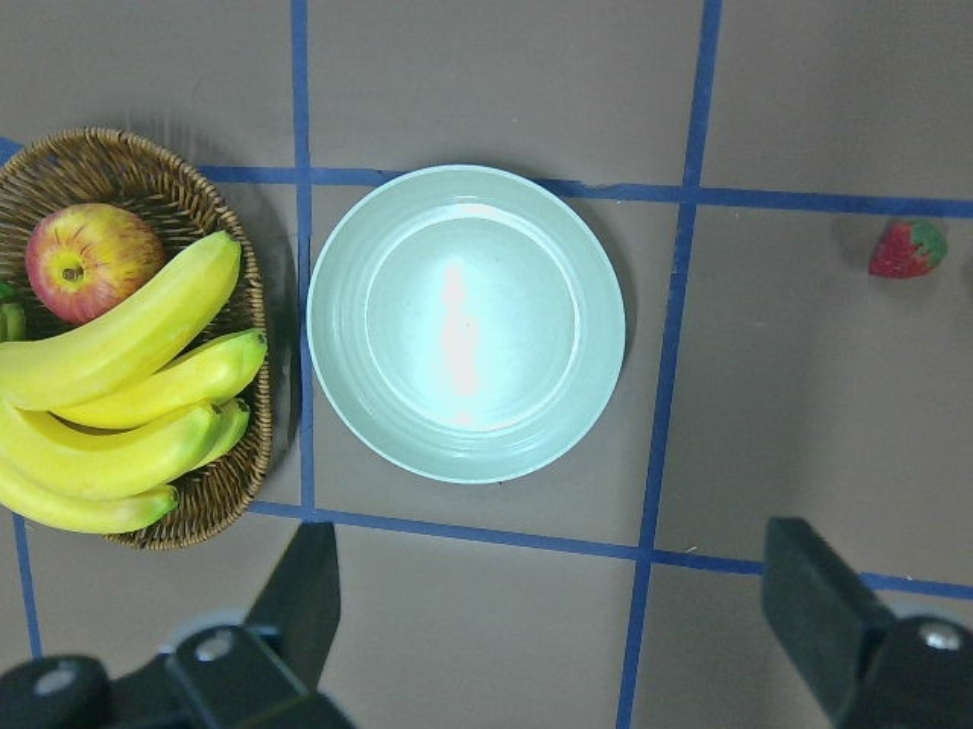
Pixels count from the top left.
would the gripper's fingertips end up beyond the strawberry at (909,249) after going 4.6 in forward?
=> no
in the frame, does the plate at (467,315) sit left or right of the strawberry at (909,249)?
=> left
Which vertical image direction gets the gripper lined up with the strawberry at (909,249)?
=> up
